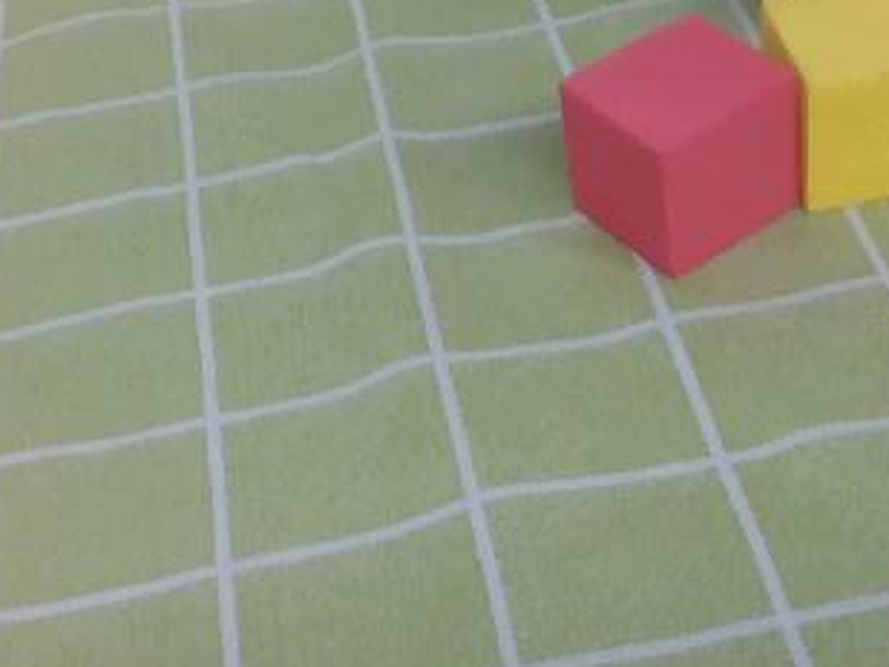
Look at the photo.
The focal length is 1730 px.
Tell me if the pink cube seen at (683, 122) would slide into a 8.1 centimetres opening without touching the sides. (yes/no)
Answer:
yes
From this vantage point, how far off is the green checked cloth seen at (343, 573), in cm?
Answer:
32.8 centimetres
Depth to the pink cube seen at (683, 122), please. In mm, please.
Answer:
365 millimetres
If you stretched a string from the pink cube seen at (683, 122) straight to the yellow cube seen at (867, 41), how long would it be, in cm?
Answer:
4.8 centimetres
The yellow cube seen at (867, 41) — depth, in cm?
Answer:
38.0 centimetres
